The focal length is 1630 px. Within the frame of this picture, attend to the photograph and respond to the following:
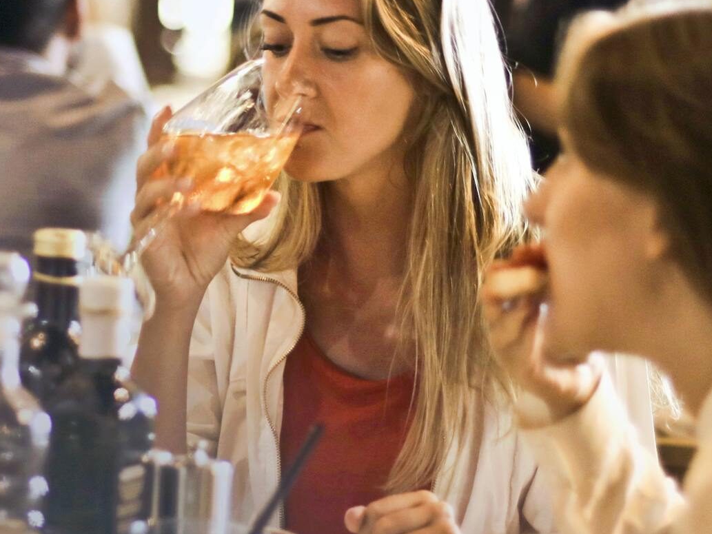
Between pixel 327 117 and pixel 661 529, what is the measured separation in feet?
2.27

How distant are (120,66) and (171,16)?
4004 millimetres

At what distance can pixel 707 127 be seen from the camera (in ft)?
3.30

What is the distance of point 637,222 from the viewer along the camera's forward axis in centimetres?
103

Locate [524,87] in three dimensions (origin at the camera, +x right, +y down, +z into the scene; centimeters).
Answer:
(27, -29, 264)

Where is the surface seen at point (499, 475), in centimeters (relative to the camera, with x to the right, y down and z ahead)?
(16, 23, 180)

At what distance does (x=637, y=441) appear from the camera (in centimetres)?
146

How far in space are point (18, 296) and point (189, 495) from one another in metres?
0.19

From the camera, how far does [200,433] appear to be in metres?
1.97

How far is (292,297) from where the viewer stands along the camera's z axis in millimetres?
1972

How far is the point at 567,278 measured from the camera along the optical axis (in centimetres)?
107

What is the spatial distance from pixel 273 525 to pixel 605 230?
2.60 ft

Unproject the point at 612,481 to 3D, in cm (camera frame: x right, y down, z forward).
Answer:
(21, 18, 134)

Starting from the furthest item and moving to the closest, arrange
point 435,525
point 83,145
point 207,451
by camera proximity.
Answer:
point 83,145
point 207,451
point 435,525

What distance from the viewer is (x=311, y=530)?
73.3 inches

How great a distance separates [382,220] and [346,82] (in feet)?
0.71

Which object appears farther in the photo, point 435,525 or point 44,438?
point 435,525

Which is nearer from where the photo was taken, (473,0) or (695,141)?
(695,141)

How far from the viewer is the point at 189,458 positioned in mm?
1240

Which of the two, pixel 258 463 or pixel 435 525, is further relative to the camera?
pixel 258 463

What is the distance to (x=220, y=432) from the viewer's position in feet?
6.48

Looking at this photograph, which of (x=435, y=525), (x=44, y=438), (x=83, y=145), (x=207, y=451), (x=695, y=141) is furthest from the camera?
(x=83, y=145)

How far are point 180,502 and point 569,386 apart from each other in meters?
0.32
